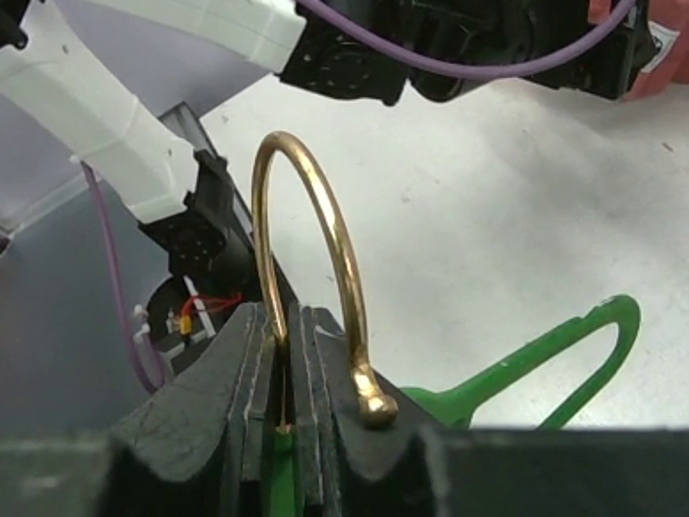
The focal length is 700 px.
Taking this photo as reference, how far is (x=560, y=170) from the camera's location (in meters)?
0.642

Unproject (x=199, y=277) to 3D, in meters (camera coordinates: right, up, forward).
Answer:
(-0.135, -0.017, 0.642)

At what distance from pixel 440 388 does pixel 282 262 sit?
20.8 cm

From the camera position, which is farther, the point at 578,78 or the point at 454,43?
the point at 578,78

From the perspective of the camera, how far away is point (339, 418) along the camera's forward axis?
8.5 centimetres

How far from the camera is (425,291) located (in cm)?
62.3

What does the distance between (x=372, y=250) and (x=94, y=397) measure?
0.309 meters

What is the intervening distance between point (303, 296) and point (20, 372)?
0.327 metres

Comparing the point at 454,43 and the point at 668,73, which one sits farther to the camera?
the point at 668,73

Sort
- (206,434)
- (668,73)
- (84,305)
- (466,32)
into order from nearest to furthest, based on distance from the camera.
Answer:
(206,434) < (466,32) < (668,73) < (84,305)

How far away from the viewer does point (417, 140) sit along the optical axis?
2.353ft

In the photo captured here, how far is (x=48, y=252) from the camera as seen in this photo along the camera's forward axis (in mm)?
813

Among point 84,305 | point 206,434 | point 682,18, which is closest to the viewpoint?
point 206,434

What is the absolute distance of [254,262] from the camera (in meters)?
0.691

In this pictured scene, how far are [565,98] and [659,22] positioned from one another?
5.26 inches

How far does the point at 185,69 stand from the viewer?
2.758 feet

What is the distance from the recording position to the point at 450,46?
1.397ft

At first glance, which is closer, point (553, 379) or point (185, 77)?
point (553, 379)

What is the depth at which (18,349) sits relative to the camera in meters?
0.745

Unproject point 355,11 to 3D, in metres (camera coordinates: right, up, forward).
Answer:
(0.006, 0.151, 0.419)

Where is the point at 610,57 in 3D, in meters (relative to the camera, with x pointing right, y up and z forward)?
(0.182, 0.138, 0.484)

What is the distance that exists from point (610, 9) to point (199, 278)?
1.318ft

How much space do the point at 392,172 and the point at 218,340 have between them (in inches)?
23.72
